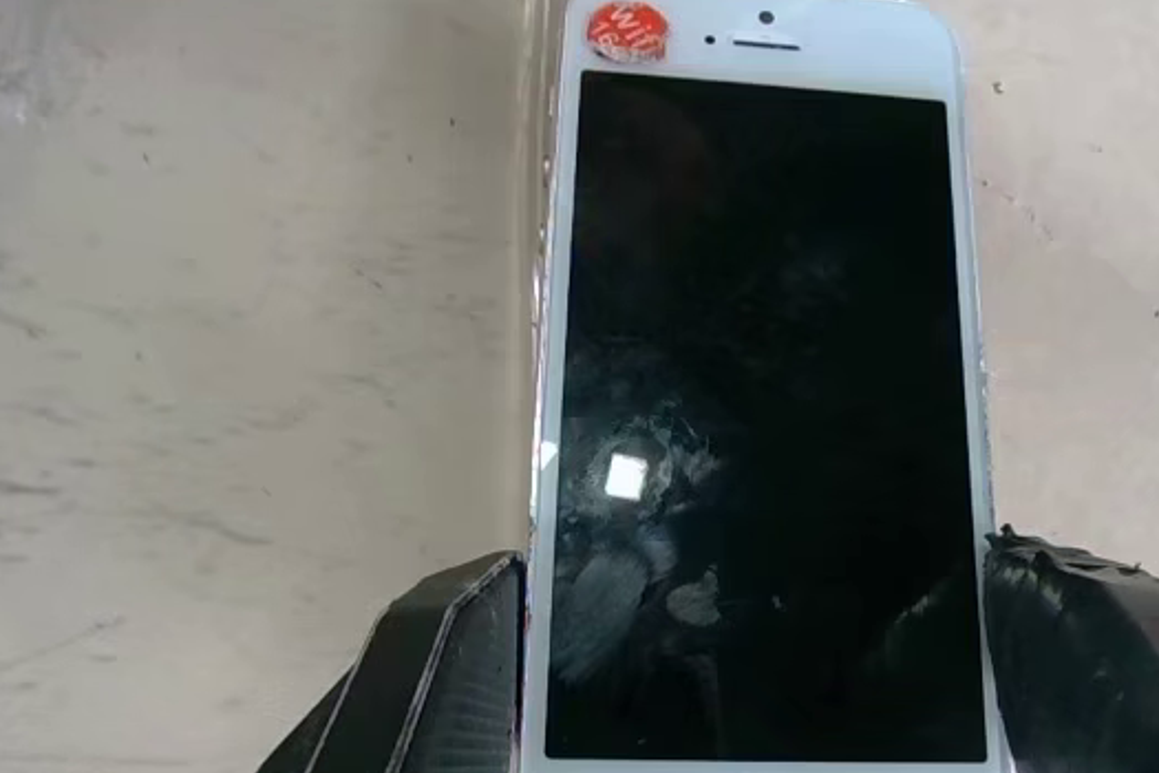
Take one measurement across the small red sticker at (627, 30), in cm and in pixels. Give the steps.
Physical span ≈ 1.1 cm
Endpoints: (586, 30), (670, 30)
Span in the image = 670 - 586 = 84 px
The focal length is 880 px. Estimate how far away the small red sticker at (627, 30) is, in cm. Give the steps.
Depth = focal length * physical span / span in the image = 880 * 1.1 / 84 = 11.5 cm
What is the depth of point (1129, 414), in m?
0.139
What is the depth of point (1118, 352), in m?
0.141
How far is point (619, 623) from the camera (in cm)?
9.8
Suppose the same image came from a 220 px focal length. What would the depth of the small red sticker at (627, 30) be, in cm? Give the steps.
Depth = focal length * physical span / span in the image = 220 * 1.1 / 84 = 2.9 cm
